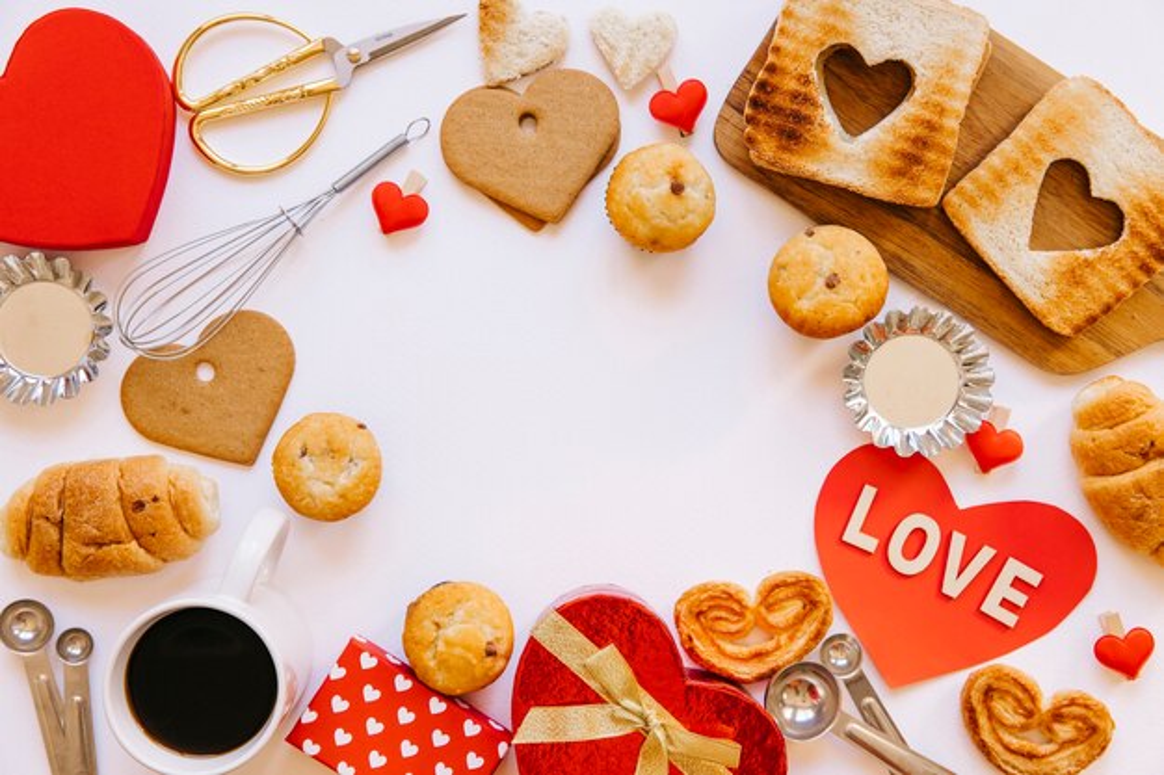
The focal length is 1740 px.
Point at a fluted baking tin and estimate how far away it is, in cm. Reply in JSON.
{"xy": [919, 381], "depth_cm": 83.4}
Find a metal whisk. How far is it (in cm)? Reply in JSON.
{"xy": [222, 272], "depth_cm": 84.9}
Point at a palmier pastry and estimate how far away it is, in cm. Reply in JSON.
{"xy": [739, 617], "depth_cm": 83.3}
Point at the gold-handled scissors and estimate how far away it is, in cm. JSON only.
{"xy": [281, 65], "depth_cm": 84.0}
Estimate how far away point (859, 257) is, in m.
0.814
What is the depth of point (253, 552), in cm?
78.6
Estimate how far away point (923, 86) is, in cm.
82.5
